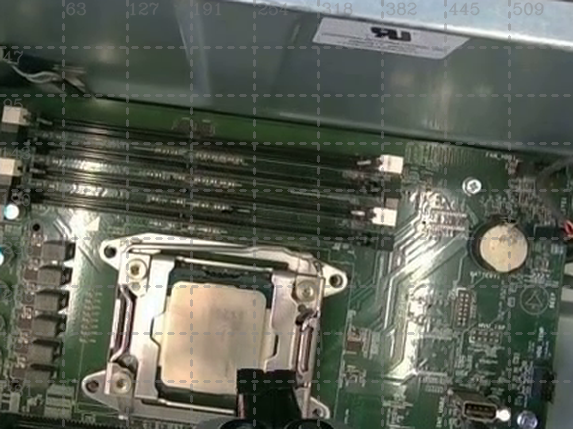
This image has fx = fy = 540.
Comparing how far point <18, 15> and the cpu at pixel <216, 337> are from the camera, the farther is the cpu at pixel <216, 337>.
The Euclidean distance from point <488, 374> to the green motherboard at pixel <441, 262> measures 0.051 m.
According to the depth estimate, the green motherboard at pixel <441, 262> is 0.232 m from the camera.
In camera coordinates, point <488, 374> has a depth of 0.236 m.
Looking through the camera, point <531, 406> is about 0.238 m away.
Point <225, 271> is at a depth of 0.218 m.
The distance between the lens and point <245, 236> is 0.222 m.
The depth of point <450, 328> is 0.233 m.
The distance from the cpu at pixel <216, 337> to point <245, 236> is 0.042 m.
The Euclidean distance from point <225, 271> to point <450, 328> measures 0.097 m.
